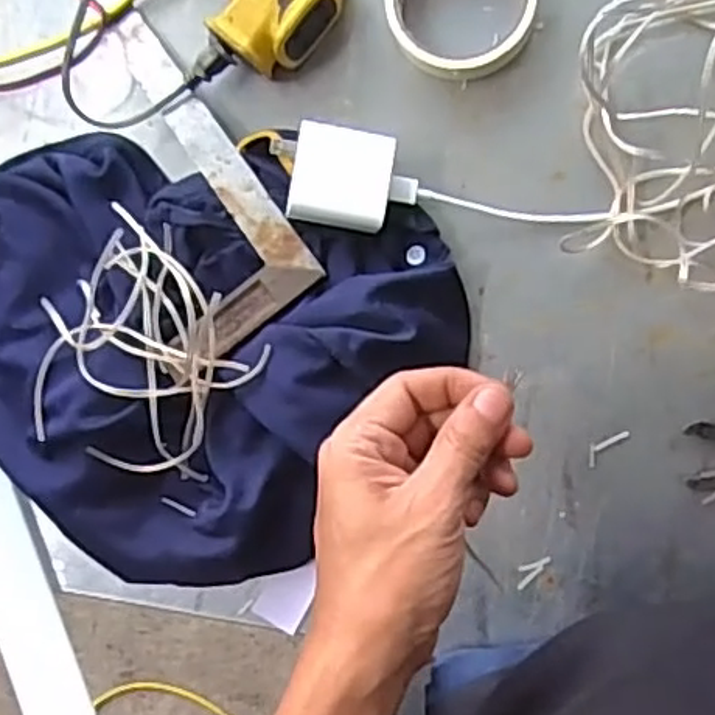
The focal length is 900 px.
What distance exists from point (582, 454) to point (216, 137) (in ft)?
0.99

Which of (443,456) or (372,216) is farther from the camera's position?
(372,216)

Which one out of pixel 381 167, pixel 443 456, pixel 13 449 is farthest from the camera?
pixel 13 449

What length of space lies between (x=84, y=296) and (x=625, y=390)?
34.0 centimetres

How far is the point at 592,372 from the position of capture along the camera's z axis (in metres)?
0.54

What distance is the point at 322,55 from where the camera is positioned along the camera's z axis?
0.57 meters

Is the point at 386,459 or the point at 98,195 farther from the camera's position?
the point at 98,195

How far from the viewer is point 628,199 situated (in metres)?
0.53

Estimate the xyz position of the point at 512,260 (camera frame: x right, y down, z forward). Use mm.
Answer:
(96, -60, 552)

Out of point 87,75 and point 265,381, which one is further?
point 87,75

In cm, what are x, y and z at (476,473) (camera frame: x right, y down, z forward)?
(5.0, 4.8, 37.6)

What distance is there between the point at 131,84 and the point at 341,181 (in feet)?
0.56

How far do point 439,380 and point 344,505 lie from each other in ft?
0.23

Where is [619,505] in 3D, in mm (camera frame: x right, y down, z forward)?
(158, 89, 541)

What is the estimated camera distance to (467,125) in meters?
0.56

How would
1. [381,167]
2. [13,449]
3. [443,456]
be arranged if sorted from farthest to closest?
1. [13,449]
2. [381,167]
3. [443,456]

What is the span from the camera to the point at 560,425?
548 millimetres

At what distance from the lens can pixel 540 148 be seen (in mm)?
551

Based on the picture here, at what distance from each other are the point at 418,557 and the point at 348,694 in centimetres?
5.7

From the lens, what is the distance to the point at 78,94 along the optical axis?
0.59 meters

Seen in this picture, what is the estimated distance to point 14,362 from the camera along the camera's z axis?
0.58 metres

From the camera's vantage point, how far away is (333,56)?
577 mm

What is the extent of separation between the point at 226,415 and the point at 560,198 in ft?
0.80
